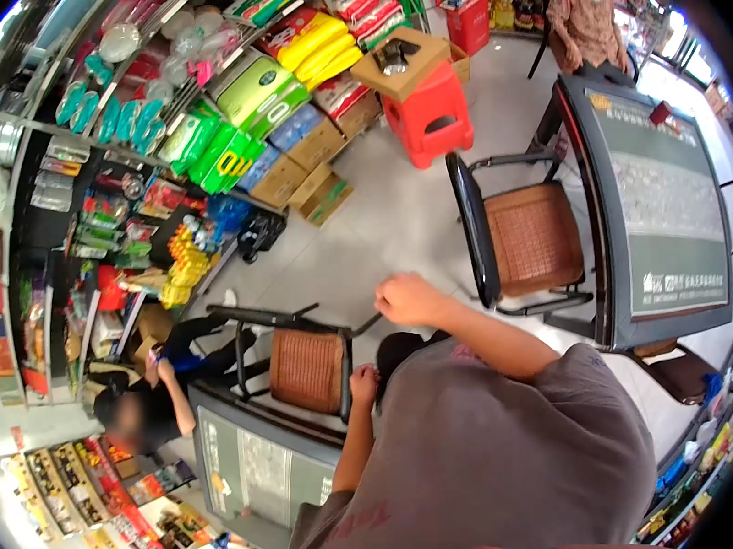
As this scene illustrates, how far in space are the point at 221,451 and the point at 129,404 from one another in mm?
478

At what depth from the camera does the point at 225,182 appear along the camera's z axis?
106.3cm

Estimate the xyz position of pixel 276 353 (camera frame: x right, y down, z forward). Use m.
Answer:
(-0.405, 0.358, 1.196)

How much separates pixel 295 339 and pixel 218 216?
35.49 inches

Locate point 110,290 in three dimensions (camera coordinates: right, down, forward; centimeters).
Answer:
(-158.2, 8.7, 120.7)

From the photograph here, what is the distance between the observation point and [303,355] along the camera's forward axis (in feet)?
3.78

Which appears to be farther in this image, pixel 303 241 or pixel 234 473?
pixel 303 241

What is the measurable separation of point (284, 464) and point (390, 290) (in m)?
0.86

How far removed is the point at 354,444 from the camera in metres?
0.51

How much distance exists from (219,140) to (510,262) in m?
1.22

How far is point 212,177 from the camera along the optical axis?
1.01m

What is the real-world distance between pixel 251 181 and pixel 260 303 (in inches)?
34.17

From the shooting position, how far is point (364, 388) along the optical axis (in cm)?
63.5

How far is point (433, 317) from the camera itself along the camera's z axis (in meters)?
0.43

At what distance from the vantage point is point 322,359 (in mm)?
1131

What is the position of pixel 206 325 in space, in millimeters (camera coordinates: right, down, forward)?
(-1020, 328, 1575)

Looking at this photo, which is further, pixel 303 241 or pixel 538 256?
pixel 303 241

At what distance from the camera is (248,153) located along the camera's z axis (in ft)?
3.43

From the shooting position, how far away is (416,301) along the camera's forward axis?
45.4 centimetres

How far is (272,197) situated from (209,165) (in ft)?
1.89
